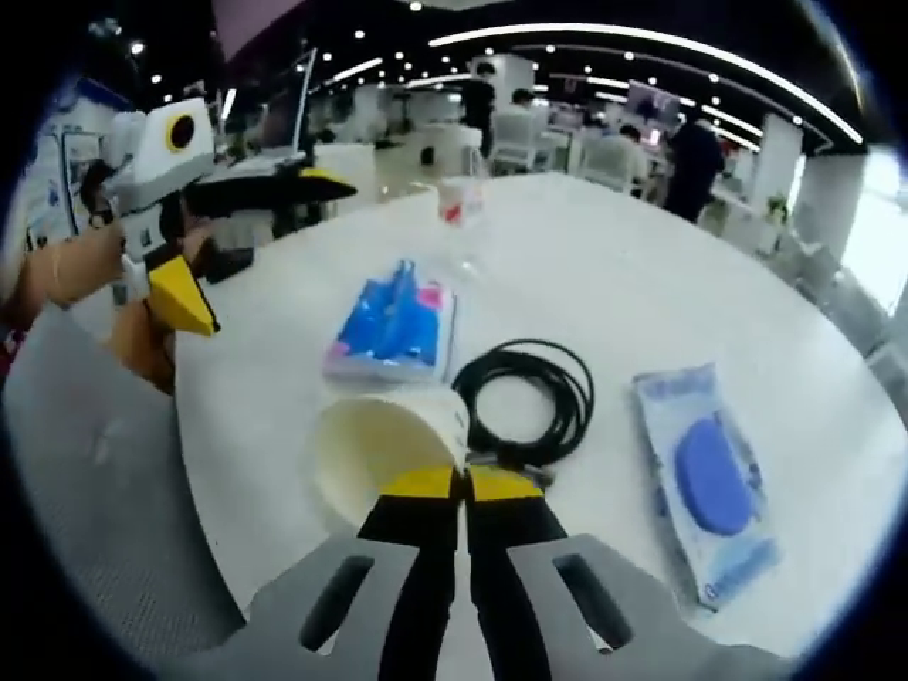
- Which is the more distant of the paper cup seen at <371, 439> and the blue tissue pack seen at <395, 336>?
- the blue tissue pack
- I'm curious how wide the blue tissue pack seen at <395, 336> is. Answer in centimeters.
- roughly 10.0 cm
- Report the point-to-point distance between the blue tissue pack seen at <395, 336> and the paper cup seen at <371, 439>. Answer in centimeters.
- roughly 13.4 cm
